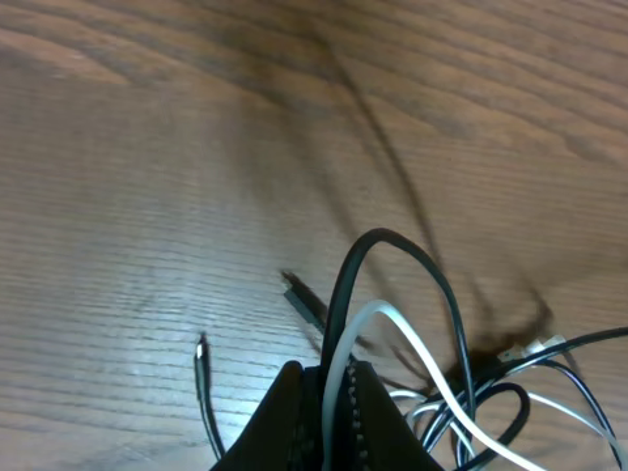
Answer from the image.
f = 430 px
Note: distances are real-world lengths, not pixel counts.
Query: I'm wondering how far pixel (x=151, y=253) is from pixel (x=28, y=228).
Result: about 58 millimeters
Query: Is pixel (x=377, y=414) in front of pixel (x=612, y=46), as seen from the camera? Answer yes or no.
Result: yes
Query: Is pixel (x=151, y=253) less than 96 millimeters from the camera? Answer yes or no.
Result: no
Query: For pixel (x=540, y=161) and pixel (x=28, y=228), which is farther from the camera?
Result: pixel (x=540, y=161)
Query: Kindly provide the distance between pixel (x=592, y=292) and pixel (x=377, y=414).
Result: about 249 millimeters
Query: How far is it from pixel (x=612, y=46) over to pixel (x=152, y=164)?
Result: about 266 millimeters
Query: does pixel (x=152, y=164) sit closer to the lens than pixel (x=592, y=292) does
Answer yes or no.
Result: yes
